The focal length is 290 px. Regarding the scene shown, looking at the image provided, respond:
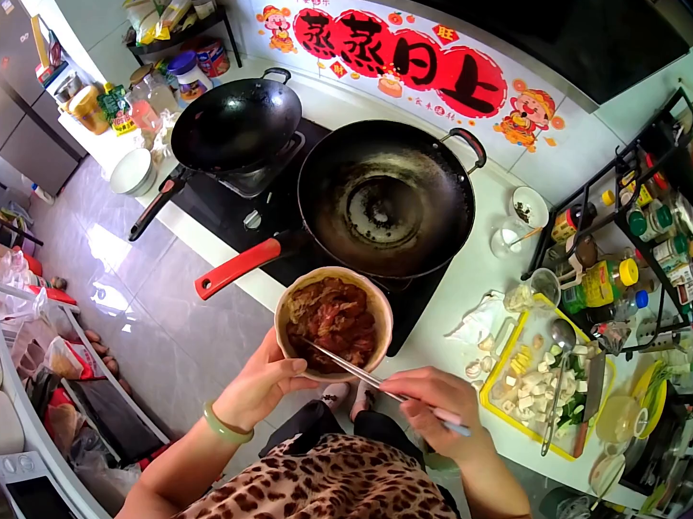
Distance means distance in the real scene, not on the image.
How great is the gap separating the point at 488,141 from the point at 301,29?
575mm

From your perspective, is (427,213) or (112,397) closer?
(427,213)

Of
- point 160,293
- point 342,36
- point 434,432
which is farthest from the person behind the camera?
point 160,293

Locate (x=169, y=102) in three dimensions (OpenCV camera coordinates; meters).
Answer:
(-0.562, -0.514, 0.720)

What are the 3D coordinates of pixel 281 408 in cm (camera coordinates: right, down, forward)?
(-28.3, 67.6, 117.9)

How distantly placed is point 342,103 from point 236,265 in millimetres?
594

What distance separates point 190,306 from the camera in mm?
1358

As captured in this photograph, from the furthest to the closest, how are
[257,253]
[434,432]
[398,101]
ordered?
[398,101] > [257,253] > [434,432]

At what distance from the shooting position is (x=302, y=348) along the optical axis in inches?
14.02

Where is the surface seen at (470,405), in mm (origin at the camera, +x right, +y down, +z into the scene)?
(117, 133, 229)

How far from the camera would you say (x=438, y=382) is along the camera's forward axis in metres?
0.244

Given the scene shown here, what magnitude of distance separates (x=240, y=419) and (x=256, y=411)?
24mm

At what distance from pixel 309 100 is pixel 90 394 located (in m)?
1.434

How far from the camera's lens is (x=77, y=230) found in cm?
147.7

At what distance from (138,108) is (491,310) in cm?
113.0

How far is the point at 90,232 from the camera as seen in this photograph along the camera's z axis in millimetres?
2630

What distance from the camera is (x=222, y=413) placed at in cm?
28.9

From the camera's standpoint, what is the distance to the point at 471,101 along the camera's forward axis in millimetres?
563

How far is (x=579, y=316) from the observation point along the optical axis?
1.933 ft

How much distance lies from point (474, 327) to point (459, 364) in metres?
0.084

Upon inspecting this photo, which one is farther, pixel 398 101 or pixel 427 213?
pixel 398 101

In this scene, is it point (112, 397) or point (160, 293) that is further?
point (160, 293)

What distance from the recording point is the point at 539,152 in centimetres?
54.8
